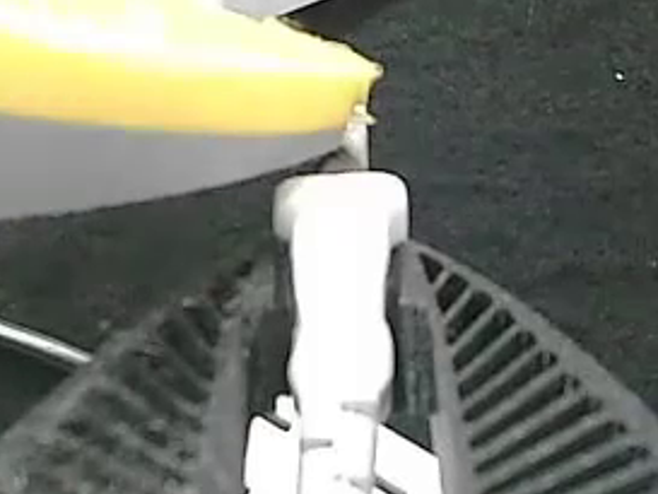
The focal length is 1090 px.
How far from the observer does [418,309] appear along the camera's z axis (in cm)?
11.9

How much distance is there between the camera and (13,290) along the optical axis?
0.210 metres

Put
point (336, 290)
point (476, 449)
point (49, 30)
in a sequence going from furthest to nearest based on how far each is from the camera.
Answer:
point (336, 290) > point (476, 449) > point (49, 30)

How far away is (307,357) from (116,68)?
4.9cm

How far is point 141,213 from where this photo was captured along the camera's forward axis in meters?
0.219

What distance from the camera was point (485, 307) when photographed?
118 mm

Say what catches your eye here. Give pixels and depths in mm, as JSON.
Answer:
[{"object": "white plug", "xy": [341, 239], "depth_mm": 124}]

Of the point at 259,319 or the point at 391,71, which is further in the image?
the point at 391,71

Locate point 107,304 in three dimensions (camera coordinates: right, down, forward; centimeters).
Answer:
(-4.1, 1.0, 21.1)

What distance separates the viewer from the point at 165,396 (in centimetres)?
10.4

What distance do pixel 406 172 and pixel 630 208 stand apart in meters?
0.048

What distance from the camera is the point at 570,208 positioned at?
0.742ft

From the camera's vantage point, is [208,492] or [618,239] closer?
[208,492]

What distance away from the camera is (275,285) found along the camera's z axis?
123mm

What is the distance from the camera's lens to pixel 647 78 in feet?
0.790

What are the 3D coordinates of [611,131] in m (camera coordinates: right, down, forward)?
(0.062, -0.025, 0.234)
